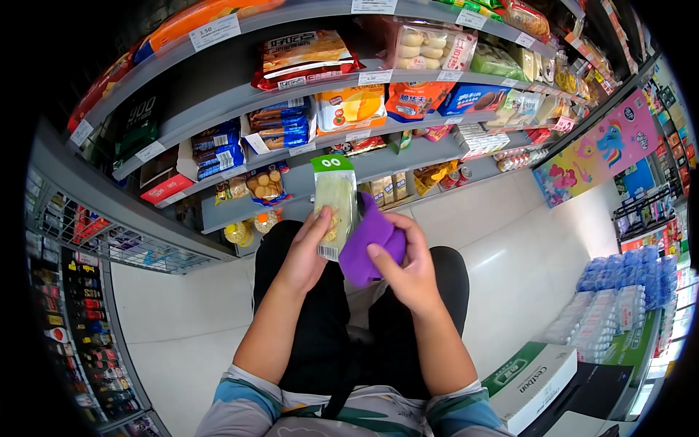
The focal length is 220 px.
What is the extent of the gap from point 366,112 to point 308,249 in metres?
0.281

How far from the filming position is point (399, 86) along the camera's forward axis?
14.10 inches

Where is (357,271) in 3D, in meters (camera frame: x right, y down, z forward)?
(-0.011, 0.068, 0.283)

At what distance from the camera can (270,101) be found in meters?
0.260

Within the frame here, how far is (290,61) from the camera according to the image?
22.8 cm

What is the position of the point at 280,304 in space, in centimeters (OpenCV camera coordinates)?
(-12.3, 12.3, 28.9)

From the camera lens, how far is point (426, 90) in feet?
1.186

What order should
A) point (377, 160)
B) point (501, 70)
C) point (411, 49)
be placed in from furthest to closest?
point (377, 160)
point (501, 70)
point (411, 49)

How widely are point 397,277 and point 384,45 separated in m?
0.365

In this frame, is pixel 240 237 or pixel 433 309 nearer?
pixel 433 309

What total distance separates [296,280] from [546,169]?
172.4cm

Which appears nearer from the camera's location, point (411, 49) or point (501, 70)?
point (411, 49)

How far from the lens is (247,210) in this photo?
574 millimetres

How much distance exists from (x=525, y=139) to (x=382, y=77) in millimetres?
1049

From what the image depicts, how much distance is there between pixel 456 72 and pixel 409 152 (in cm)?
39.0

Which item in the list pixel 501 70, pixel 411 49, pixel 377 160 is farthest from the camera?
pixel 377 160

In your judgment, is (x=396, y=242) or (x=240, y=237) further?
(x=240, y=237)

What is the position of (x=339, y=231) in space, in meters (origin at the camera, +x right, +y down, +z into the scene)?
(-0.036, 0.016, 0.303)

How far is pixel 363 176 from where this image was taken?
2.098 ft

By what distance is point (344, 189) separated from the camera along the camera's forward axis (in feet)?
0.991

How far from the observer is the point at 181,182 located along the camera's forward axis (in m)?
0.316

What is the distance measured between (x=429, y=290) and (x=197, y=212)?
0.757 metres

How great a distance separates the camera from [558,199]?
1167mm
